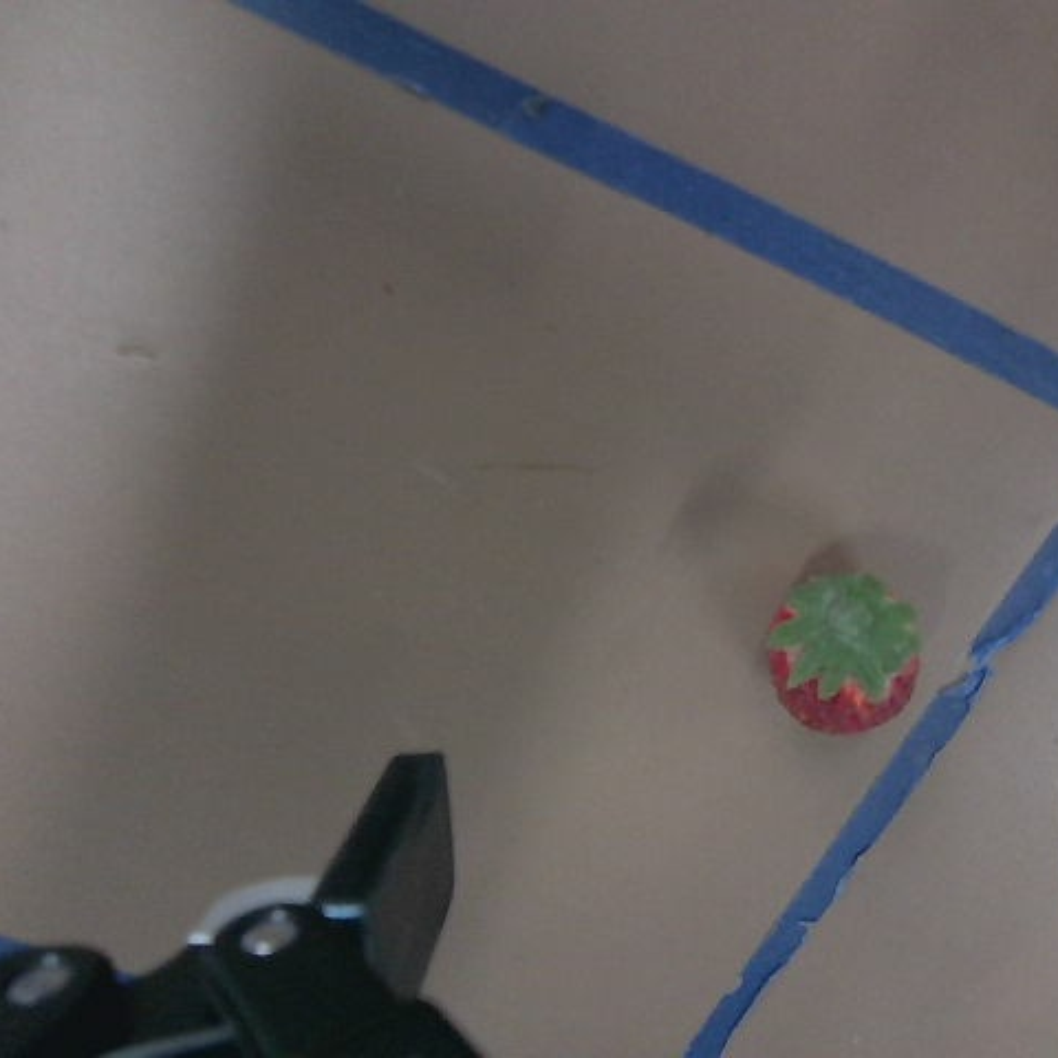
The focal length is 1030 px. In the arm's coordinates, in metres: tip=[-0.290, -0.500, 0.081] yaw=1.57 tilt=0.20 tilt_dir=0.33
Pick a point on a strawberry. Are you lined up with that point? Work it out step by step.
Strawberry: pixel (843, 640)
Going straight down, the gripper lands at: (719, 583)
Error right in the image: about 0.022 m
Error up in the image: about -0.001 m
Image right, in the arm's axes = (cos(yaw), sin(yaw)) = (cos(1.57), sin(1.57)) = (0.001, 1.000)
Image up, in the arm's axes = (-sin(yaw), cos(yaw)) = (-1.000, 0.001)
Move = error right * image right + error up * image up = 0.022 * (0.001, 1.000) + (-0.001) * (-1.000, 0.001) = (0.001, 0.022) m
New position = tip + move = (-0.290, -0.500) + (0.001, 0.022) = (-0.289, -0.478) m
Distance to move = sqrt(0.001^2 + 0.022^2) = 0.022 m
Lined up (within 0.02 m)? 0.022 >= 0.02, so no
